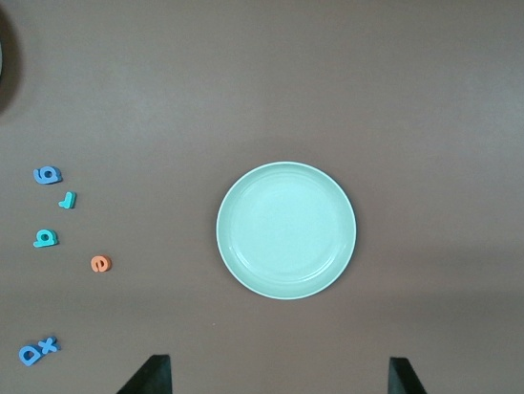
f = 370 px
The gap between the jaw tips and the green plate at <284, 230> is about thirty-nine centimetres.
